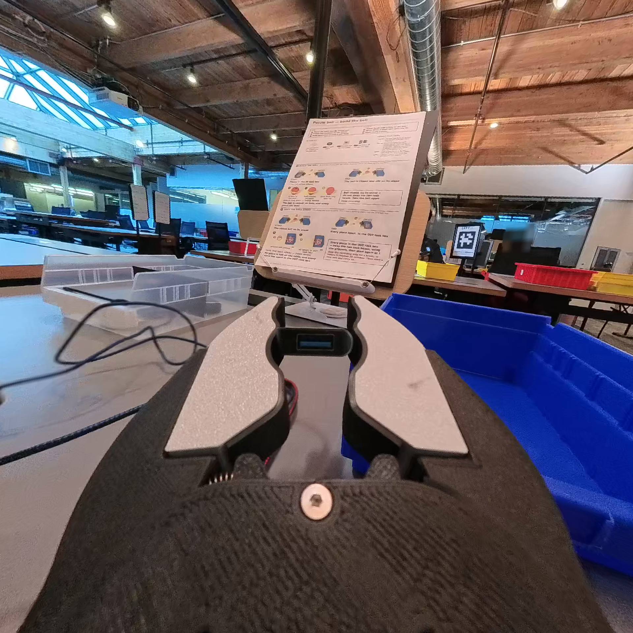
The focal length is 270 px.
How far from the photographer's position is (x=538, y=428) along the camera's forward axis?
0.917ft

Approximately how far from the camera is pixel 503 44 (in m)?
3.162

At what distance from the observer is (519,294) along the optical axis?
1564 millimetres

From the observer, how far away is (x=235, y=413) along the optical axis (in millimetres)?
70

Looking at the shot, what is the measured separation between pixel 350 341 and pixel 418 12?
314.9 centimetres

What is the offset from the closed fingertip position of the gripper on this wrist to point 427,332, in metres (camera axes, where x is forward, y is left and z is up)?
(0.270, -0.173, -0.033)

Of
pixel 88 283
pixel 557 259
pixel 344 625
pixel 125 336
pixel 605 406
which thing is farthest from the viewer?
pixel 557 259

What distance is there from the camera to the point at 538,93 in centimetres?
401.4

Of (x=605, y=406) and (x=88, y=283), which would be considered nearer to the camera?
(x=605, y=406)

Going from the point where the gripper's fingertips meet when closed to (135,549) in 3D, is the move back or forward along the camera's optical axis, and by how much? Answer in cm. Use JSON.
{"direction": "back", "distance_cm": 10.1}

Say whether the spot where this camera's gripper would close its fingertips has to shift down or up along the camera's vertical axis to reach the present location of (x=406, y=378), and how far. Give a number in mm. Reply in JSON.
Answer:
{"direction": "down", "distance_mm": 27}

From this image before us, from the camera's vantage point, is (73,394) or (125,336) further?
(125,336)

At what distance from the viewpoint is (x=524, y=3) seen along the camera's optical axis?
8.951 ft

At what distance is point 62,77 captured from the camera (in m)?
3.985

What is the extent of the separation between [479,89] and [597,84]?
1.500m

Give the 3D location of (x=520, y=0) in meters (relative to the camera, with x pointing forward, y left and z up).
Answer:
(2.710, -2.081, 3.228)

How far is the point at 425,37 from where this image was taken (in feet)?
7.547

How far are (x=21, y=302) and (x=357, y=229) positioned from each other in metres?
0.656

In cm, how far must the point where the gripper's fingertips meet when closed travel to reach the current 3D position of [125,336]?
38.9

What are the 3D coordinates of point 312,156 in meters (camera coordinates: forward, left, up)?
(0.631, 0.009, 0.381)

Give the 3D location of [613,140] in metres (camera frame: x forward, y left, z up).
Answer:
(4.714, -5.275, 3.116)

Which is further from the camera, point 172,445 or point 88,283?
point 88,283

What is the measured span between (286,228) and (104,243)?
3569 millimetres

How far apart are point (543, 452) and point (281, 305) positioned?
289mm

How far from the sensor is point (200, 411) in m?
0.071

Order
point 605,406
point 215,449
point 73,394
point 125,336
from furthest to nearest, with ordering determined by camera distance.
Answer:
point 125,336
point 73,394
point 605,406
point 215,449

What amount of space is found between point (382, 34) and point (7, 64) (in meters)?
5.797
